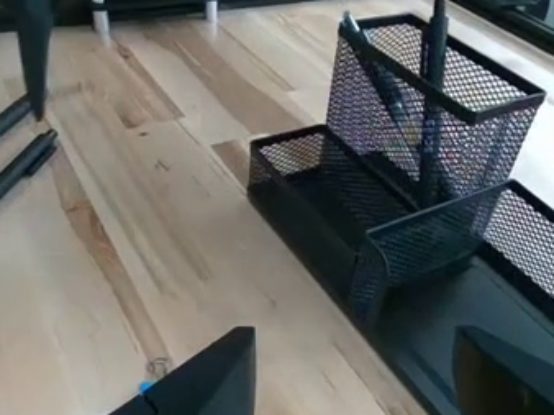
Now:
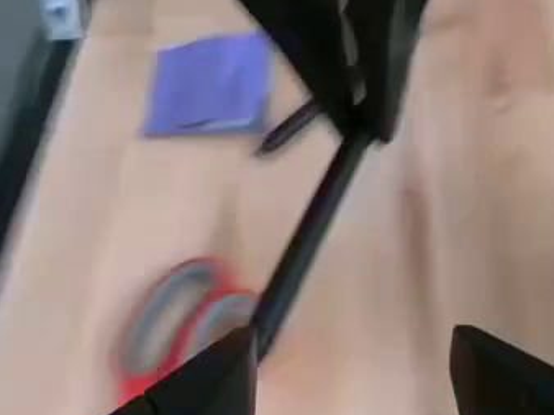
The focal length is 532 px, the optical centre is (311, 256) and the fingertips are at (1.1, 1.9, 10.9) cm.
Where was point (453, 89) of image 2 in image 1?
[95, 127]
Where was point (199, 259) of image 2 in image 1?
out of view
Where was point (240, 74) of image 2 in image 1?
out of view
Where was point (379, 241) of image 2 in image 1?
[58, 248]
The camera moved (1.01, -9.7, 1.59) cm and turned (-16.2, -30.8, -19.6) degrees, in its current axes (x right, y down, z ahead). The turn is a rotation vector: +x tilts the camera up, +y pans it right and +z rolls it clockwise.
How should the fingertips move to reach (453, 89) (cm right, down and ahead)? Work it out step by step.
In image 1: (95, 127)
Lens distortion: small
With the camera's turn undone = (95, 127) rotated by (16.2, 30.8, 19.6) degrees = (469, -61)
Shift in y = -61 - 89 = -150 px
Pixels from centre = -61 - 256 = -317 px
Depth = (focal length * move down - pixels from centre * move ahead) / shift = (532 * (-9.7) - (-317) * 1.59) / (-150) = (-5160.4 - (-504.03)) / (-150) = -4656.37 / (-150) = 31.0 cm
Right of the camera = (x - centre x) * depth / focal length = (453 - 311) * 31.0 / 532 = 8.3 cm
Down from the camera = (y - centre y) * depth / focal length = (89 - 256) * 31.0 / 532 = -9.7 cm
Offset = (right, down, depth) - fingertips = (8.3, -9.7, 31.0) - (1.1, 1.9, 10.9) = (7.2, -11.6, 20.1) cm
Would closing now pinch that exact spot? no
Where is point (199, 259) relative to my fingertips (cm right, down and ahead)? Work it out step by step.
In image 1: out of view, so can't triangulate
Depth by eye ≈ 26.8 cm
Right of the camera = (x - centre x) * depth / focal length = (199 - 311) * 26.8 / 532 = -5.6 cm
Down from the camera = (y - centre y) * depth / focal length = (259 - 256) * 26.8 / 532 = 0.2 cm
Offset = (right, down, depth) - fingertips = (-5.6, 0.2, 26.8) - (1.1, 1.9, 10.9) = (-6.7, -1.7, 15.9) cm
Would closing now pinch that exact spot? no
